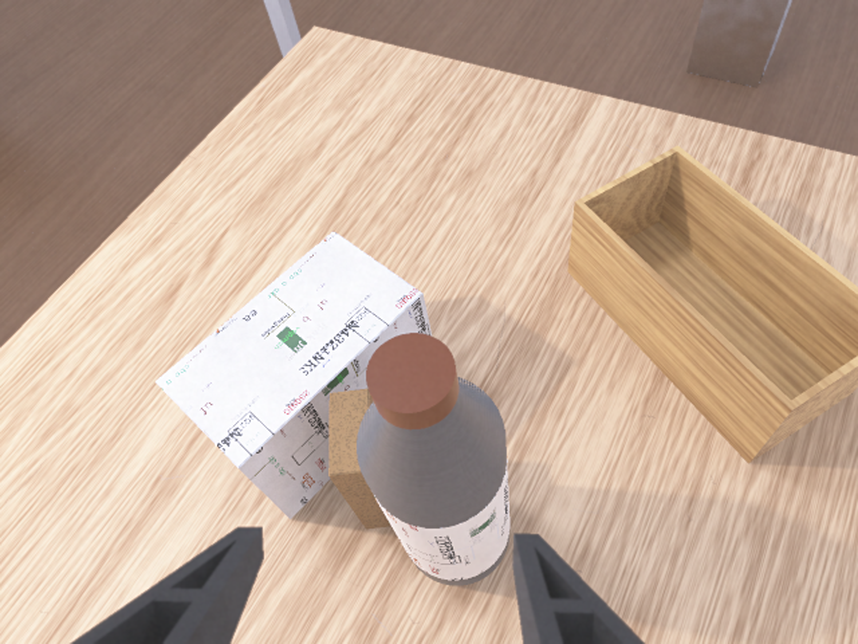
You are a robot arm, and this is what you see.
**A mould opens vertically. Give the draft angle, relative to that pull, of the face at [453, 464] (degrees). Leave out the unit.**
25

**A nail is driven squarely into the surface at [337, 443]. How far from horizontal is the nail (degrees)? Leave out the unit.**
88

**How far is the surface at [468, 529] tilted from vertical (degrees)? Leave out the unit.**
0

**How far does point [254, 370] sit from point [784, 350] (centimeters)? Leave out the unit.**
31.8

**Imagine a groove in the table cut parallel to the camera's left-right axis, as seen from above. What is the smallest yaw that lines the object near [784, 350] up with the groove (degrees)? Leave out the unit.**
60

